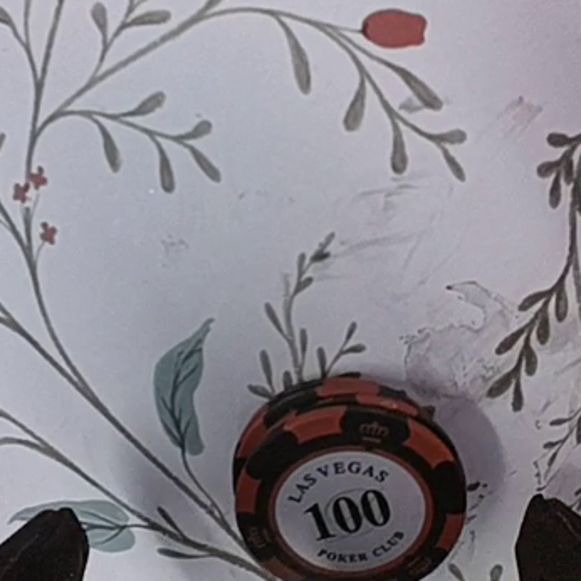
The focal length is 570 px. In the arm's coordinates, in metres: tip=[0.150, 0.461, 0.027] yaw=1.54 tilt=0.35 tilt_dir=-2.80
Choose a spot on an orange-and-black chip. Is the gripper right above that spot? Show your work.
Orange-and-black chip: at (351, 486)
Where the gripper would land: (299, 544)
Offset right in the image ≈ 0.010 m
Offset up in the image ≈ 0.013 m
Image right, in the arm's axes = (cos(yaw), sin(yaw)) = (cos(1.54), sin(1.54)) = (0.031, 1.000)
Image up, in the arm's axes = (-sin(yaw), cos(yaw)) = (-1.000, 0.031)
Move = offset right * image right + offset up * image up = 0.010 * (0.031, 1.000) + 0.013 * (-1.000, 0.031) = (-0.013, 0.010) m
Target = tip + move = (0.150, 0.461) + (-0.013, 0.010) = (0.137, 0.471) m
Distance to move = sqrt((-0.013)^2 + 0.010^2) = 0.016 m
Lined up (within 0.02 m)? 0.016 < 0.02, so yes
